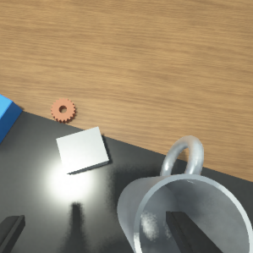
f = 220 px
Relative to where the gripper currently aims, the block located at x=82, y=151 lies 15 millimeters to the left and 4 millimeters up.
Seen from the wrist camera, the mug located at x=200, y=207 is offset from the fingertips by 84 millimeters to the right.
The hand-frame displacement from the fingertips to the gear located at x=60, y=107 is 45 millimeters to the left, 40 millimeters up and 153 millimeters forward.
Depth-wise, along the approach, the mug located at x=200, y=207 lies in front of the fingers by 67 millimeters.
